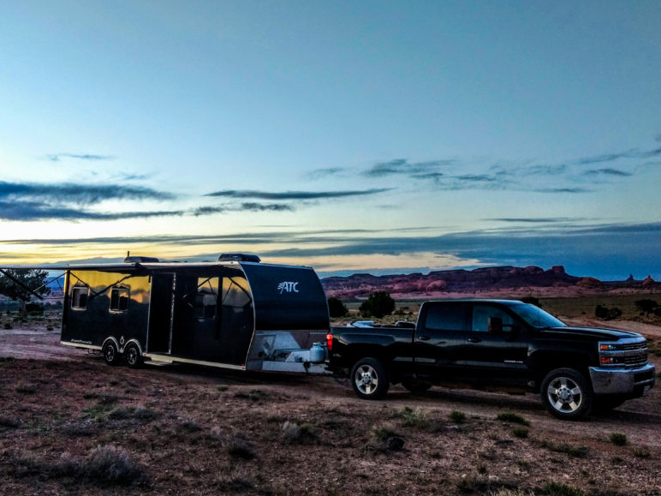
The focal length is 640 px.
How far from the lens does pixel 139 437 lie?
9.51 m

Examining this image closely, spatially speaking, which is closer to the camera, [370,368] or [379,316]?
[370,368]

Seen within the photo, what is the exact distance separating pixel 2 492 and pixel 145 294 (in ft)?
38.2

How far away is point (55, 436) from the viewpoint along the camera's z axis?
941 centimetres

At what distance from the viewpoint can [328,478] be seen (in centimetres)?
789

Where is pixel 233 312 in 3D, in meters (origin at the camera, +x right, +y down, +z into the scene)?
(-2.47, 1.63, 16.19)

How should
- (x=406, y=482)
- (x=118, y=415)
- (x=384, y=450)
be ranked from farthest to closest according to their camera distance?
1. (x=118, y=415)
2. (x=384, y=450)
3. (x=406, y=482)

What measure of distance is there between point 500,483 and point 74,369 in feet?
44.9

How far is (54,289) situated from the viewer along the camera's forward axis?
23.2m

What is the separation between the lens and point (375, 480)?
7816mm

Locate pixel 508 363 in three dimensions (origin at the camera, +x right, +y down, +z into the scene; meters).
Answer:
(3.33, 2.17, 12.17)

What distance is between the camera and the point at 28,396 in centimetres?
1294

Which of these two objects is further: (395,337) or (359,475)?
(395,337)

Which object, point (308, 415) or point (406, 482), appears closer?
point (406, 482)

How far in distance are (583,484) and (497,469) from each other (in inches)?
42.2

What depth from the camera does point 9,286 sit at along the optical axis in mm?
73217

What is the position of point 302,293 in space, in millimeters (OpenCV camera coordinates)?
(-745, 1207, 16989)

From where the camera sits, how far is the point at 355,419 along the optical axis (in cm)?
1121

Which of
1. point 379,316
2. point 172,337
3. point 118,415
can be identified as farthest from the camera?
point 379,316

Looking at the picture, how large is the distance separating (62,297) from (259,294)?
9.32 meters

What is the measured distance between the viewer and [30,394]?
1316cm

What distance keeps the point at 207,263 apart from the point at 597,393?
9824mm

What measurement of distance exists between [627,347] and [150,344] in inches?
492
